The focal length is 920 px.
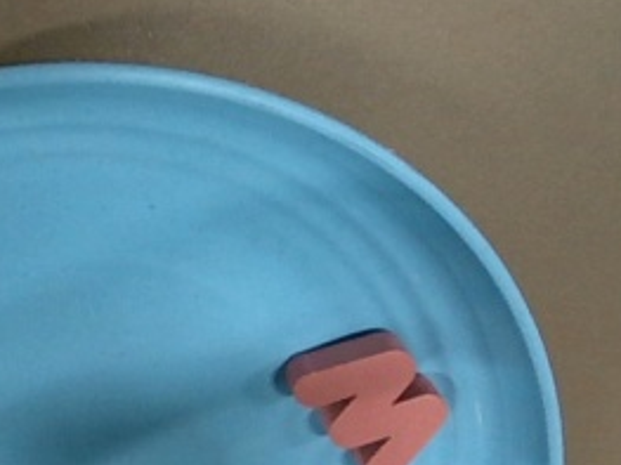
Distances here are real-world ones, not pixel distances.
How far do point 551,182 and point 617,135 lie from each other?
0.017 metres

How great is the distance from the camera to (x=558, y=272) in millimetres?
210

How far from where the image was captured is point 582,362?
0.220 metres

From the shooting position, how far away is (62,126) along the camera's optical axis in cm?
15.6

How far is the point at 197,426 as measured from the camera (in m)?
0.191

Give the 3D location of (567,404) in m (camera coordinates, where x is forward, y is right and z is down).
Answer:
(0.223, 0.060, 0.041)

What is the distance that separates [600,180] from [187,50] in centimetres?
9.5

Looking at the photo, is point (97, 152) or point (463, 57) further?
point (463, 57)

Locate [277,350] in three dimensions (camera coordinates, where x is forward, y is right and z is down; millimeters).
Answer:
(190, -7, 24)

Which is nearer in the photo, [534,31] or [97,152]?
[97,152]

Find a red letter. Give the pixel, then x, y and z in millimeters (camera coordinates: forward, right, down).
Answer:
(371,407), at (192, 12, 36)

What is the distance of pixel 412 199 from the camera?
166mm

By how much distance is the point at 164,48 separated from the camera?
16.8 centimetres

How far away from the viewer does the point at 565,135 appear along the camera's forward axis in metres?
0.199

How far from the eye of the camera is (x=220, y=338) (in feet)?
0.608

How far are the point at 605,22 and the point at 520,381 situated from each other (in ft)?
0.244

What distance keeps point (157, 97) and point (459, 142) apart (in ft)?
0.228
